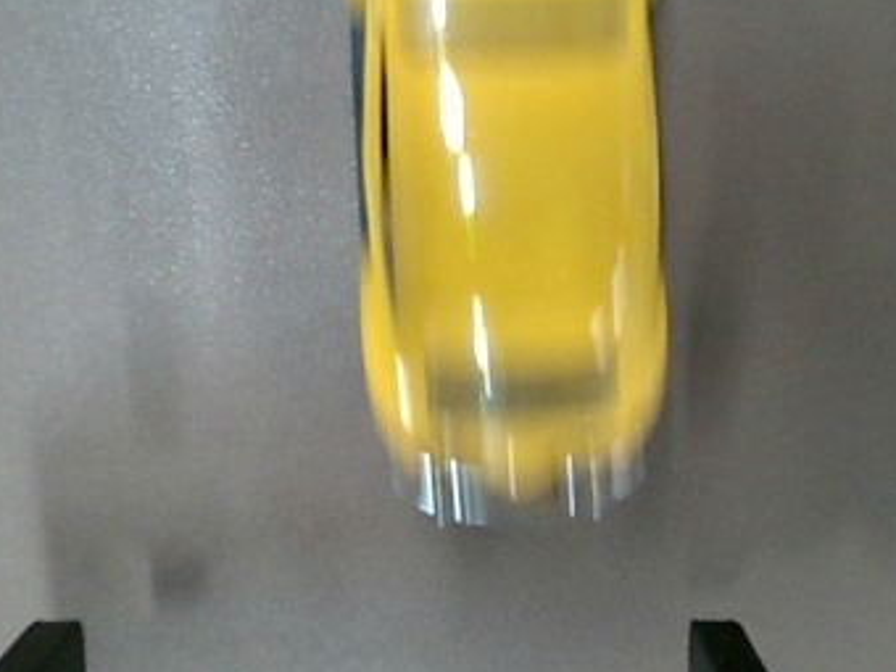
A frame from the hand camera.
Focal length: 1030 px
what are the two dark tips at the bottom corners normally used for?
gripping and holding things

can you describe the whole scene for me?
a shiny yellow toy car sits on a plain grey surface, seen from above and blurred by motion, with its top end cut off by the edge of the photo. two dark gripper tips poke in at the bottom corners. there's nothing else on the surface.

What do the fingertips have to move, sideways, up/down and forward/back, to reach the yellow beetle car @ (515, 125)? Reply in plain English.
In the end effector's own frame, reaching the yellow beetle car @ (515, 125) takes a move of 1.8 centimetres to the right, 8.1 centimetres up and 2.8 centimetres back.

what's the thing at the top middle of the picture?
a yellow toy car

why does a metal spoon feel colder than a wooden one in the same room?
metal conducts heat away from your hand faster than wood does.

